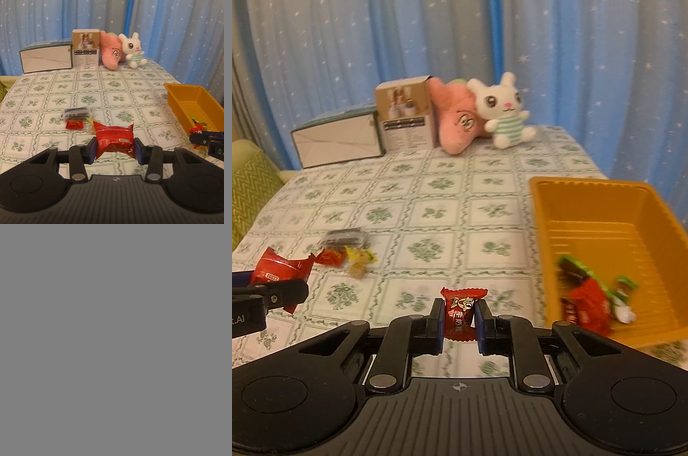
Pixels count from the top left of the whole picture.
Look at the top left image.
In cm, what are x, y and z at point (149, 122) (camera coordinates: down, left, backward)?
(3.0, -11.1, -36.8)

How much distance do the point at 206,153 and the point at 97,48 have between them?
24.43 inches

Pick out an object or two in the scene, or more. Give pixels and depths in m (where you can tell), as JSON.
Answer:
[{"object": "dark clear-wrapped packet", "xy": [76, 113]}, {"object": "red foil snack packet", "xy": [114, 139], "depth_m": 0.136}, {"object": "yellow-wrapped sweets", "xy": [90, 120], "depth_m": 0.327}]

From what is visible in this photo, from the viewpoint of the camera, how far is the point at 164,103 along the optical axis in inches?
17.56

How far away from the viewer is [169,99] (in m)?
0.418

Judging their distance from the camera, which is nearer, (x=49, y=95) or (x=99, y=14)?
(x=49, y=95)

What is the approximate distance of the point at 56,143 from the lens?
11.42 inches

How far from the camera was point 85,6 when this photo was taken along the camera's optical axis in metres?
0.622

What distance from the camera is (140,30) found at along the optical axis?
691 millimetres

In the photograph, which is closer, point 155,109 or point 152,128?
point 152,128

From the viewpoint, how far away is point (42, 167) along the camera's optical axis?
6.4 cm

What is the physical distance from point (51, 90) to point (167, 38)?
82.9cm

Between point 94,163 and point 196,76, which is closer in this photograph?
point 94,163

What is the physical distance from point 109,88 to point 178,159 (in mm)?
424

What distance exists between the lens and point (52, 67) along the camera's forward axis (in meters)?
0.560

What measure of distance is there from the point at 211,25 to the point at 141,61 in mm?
720

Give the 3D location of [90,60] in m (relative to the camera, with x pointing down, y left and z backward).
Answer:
(-0.257, 0.109, -0.603)

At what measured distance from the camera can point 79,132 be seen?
1.060 ft
